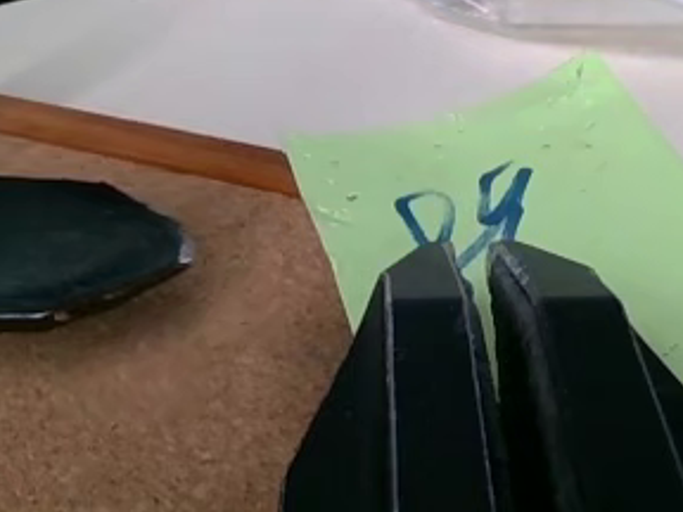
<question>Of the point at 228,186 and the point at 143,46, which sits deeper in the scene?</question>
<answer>The point at 143,46.</answer>
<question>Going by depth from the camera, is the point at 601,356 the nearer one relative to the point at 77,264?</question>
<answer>Yes.</answer>
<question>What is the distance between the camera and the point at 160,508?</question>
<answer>Roughly 7.0 in.</answer>
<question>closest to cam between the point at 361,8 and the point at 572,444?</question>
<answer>The point at 572,444.</answer>
